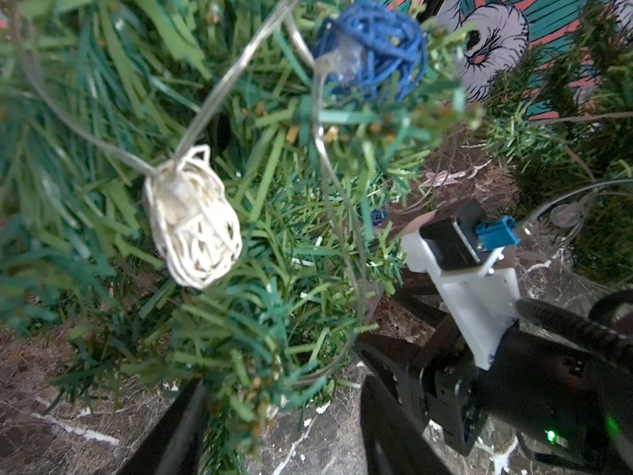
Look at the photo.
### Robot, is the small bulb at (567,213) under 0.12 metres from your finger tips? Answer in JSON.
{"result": false}

